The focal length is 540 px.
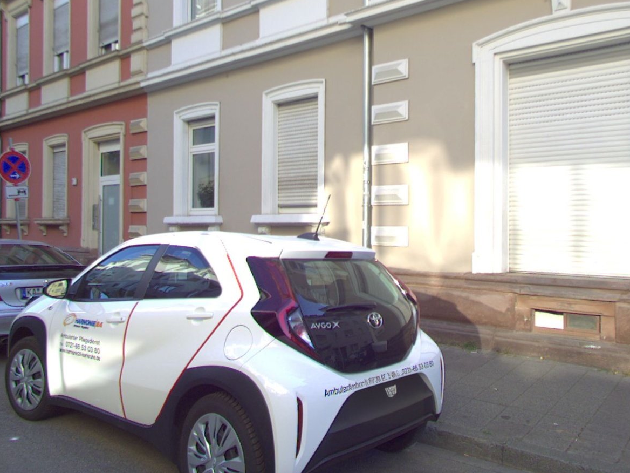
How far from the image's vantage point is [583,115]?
19.1ft

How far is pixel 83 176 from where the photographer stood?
12455 mm

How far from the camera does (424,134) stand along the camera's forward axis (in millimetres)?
6708

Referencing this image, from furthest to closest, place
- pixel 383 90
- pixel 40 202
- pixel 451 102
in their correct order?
pixel 40 202, pixel 383 90, pixel 451 102

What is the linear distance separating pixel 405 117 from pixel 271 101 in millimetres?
2710

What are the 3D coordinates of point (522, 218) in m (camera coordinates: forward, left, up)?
(6.24, -2.42, 0.21)

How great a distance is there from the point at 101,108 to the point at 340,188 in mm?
6988

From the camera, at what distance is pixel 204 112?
32.0 feet

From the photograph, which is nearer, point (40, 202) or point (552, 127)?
point (552, 127)

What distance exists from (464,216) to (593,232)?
1.38 m

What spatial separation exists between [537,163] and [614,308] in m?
1.73

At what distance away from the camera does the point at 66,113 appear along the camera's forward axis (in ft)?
42.6

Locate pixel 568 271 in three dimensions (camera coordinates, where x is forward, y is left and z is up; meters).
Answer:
(5.94, -2.79, -0.38)

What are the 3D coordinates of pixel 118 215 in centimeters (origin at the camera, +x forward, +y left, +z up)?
(1147, 417, 44)

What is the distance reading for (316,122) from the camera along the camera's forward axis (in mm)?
8281

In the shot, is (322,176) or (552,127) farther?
(322,176)

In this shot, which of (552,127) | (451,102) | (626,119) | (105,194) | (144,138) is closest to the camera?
(626,119)

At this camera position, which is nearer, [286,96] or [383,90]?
[383,90]

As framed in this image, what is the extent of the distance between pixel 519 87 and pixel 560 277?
2176 mm

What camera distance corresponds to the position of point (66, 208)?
13.0 m

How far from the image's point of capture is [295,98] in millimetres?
8407

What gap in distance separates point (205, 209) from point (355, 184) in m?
3.57

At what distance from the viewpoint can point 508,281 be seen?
6.02 metres
